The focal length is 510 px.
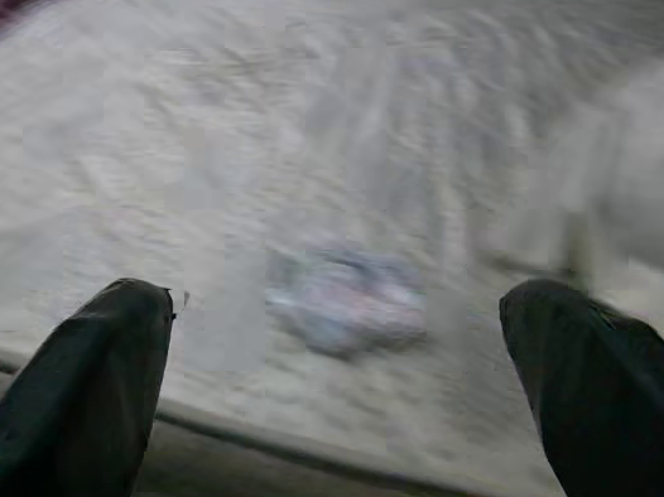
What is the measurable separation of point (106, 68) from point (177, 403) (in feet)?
1.465

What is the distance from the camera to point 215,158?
45.5cm

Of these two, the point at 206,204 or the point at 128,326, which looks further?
the point at 206,204

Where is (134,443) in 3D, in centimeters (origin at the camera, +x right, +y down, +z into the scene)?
(-3.1, 3.1, 7.8)

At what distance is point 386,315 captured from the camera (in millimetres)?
323

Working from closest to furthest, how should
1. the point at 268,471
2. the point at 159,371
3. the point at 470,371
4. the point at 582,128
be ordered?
the point at 159,371 → the point at 268,471 → the point at 470,371 → the point at 582,128

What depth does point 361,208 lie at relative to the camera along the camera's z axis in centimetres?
42.2

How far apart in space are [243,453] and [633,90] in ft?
1.148

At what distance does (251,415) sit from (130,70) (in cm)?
46.1

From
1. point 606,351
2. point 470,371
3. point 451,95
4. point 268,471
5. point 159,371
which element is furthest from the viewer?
point 451,95

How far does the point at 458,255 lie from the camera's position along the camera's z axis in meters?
0.391

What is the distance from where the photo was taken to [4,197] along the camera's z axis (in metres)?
0.387

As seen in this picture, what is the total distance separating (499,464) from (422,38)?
0.626 m

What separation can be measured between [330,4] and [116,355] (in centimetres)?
85.2

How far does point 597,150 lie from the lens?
0.355m

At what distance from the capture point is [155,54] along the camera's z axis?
610 millimetres

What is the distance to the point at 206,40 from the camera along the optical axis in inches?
25.88

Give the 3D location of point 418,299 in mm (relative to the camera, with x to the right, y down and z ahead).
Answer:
(58, 35, 349)

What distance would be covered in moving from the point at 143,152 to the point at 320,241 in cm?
19.1

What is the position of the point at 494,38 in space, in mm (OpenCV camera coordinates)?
(237, -308, 772)

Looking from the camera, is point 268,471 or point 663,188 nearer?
point 268,471

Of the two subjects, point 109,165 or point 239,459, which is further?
point 109,165

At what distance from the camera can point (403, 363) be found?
1.014ft
